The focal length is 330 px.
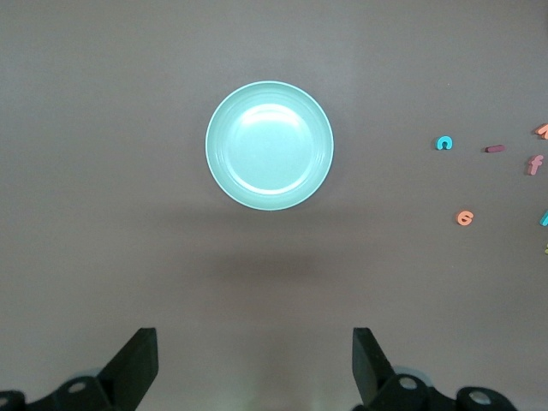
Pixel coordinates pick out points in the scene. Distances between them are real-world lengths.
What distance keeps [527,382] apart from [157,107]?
844mm

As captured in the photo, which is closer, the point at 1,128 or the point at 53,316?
the point at 1,128

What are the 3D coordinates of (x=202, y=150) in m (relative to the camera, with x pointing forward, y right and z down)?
(0.537, -0.120, -0.095)

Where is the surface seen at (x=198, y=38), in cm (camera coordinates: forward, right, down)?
(50.1, -11.9, -26.0)

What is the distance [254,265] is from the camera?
1.899 feet

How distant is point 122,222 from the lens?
0.559 metres

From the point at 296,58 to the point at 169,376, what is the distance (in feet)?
1.992

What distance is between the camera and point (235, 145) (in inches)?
20.88

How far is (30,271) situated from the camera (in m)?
0.575

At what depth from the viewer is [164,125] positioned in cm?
52.8

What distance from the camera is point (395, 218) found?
56.5 centimetres

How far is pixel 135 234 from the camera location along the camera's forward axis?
0.564 metres

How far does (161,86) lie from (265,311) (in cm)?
41.6

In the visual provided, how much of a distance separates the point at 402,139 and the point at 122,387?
1.723 ft

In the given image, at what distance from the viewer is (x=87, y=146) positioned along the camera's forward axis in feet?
1.747

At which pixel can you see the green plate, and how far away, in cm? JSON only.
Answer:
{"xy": [269, 145], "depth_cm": 53.2}

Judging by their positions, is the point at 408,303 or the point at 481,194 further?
the point at 408,303

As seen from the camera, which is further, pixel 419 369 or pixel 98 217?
pixel 419 369
